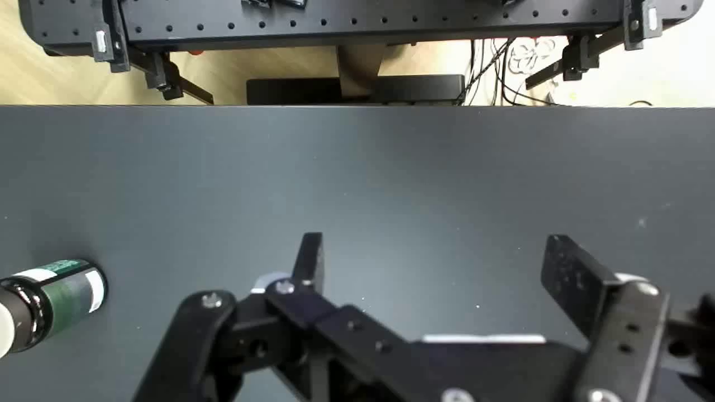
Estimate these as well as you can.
Of the pair the surface at 28,166 and the surface at 614,96, the one farther out is the surface at 614,96.
As far as I can tell, the surface at 258,281 is 40.3 centimetres from the camera.
Seen from the camera, the surface at 432,30 lies further off than the surface at 639,382 by about 34.0 centimetres.
Of the surface at 241,66 and the surface at 135,345, the shallower in depth is the surface at 135,345.
The direct distance between the surface at 432,30 and the surface at 135,345 works out to 45.4 centimetres.
